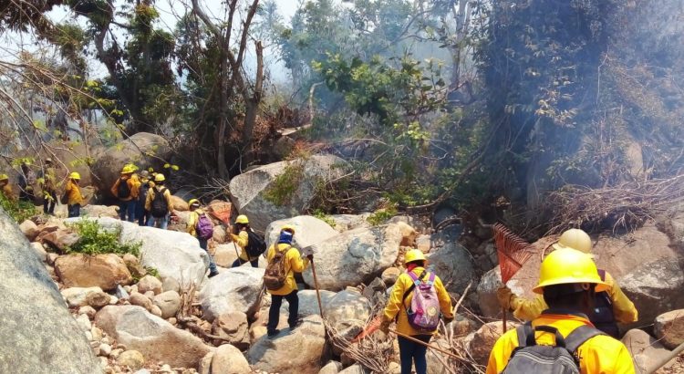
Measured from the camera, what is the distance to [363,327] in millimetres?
6977

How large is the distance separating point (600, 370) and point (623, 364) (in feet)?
0.29

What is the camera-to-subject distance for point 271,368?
6.50m

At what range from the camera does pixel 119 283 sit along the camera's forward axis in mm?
7562

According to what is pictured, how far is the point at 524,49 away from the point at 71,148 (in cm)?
614

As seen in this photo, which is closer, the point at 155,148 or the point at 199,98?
the point at 155,148

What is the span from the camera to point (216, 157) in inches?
642

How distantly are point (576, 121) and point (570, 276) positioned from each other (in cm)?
663

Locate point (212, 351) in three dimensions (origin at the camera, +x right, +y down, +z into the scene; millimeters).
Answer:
(-1438, 1835, 6637)

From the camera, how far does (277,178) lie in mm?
12672

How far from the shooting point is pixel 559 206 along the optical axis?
25.8 ft

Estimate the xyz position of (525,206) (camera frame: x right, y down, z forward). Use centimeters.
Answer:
(271, 29, 877)

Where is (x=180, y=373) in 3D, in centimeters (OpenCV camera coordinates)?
(-172, 199, 634)

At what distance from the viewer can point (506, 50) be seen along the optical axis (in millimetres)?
8727

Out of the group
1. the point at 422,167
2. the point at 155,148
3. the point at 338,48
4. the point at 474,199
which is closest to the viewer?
the point at 155,148

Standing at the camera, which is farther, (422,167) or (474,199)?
(422,167)

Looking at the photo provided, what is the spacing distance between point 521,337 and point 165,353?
5.15m

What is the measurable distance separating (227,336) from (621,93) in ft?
20.3

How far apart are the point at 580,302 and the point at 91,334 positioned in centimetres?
555

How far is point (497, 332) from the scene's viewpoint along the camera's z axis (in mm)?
5758

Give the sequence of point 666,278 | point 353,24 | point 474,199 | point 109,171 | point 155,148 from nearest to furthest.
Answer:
point 666,278
point 155,148
point 474,199
point 109,171
point 353,24

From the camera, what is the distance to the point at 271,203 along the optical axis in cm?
1266

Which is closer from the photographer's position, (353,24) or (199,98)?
(199,98)
